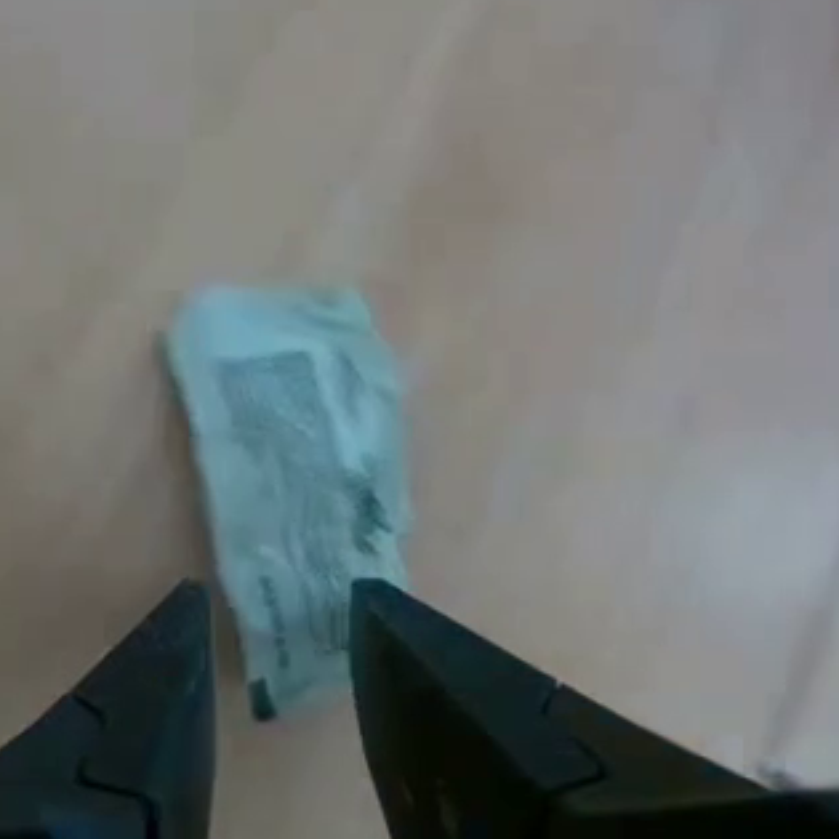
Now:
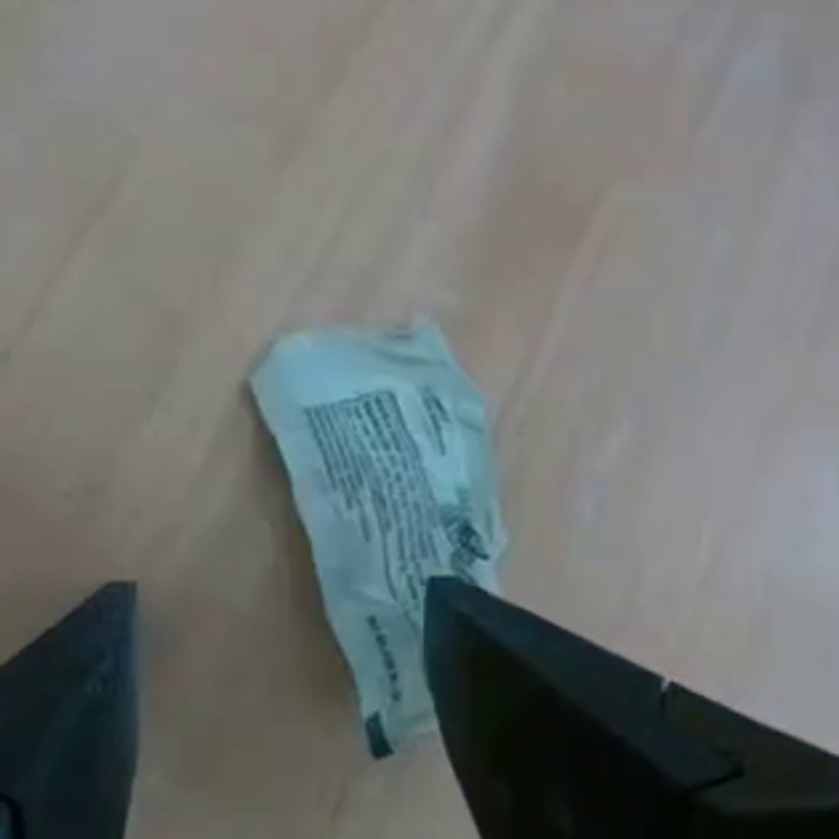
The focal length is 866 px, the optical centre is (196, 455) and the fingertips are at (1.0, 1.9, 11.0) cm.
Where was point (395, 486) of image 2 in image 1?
[301, 447]
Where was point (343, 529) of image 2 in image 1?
[244, 485]
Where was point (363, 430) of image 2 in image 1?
[274, 389]
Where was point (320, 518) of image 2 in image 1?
[223, 472]
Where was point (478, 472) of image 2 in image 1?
[387, 442]
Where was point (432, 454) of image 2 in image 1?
[343, 419]
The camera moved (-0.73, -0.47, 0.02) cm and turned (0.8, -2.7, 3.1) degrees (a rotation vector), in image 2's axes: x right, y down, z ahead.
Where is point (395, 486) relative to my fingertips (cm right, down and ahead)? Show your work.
Same point in image 1: (301, 447)
Lens distortion: small
Without the rotation = (301, 447) rotated by (-0.8, 2.7, -3.1) degrees = (342, 452)
Parallax in x = 342 − 395 = -53 px
Pixels from centre = 342 − 196 = 146 px
Depth = (focal length × move right − pixels from centre × move ahead) / parallax = (866 × (-0.73) − 146 × 0.02) / (-53) = (-632.18 − 2.92) / (-53) = -635.1 / (-53) = 12.0 cm
Right of the camera = (x − centre x) × depth / focal length = (395 − 196) × 12.0 / 866 = 2.8 cm
Down from the camera = (y − centre y) × depth / focal length = (486 − 455) × 12.0 / 866 = 0.4 cm
Offset = (right, down, depth) − fingertips = (2.8, 0.4, 12.0) − (1.0, 1.9, 11.0) = (1.8, -1.5, 1.0) cm
Between the fingers? maybe
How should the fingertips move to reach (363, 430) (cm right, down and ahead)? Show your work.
Same point in image 1: (274, 389)
Lens distortion: small
Without the rotation = (274, 389) rotated by (-0.8, 2.7, -3.1) degrees = (312, 396)
Parallax in x = 312 − 363 = -51 px
Pixels from centre = 312 − 196 = 116 px
Depth = (focal length × move right − pixels from centre × move ahead) / parallax = (866 × (-0.73) − 116 × 0.02) / (-51) = (-632.18 − 2.32) / (-51) = -634.5 / (-51) = 12.4 cm
Right of the camera = (x − centre x) × depth / focal length = (363 − 196) × 12.4 / 866 = 2.4 cm
Down from the camera = (y − centre y) × depth / focal length = (430 − 455) × 12.4 / 866 = -0.4 cm
Offset = (right, down, depth) − fingertips = (2.4, -0.4, 12.4) − (1.0, 1.9, 11.0) = (1.4, -2.3, 1.4) cm
Between the fingers? no
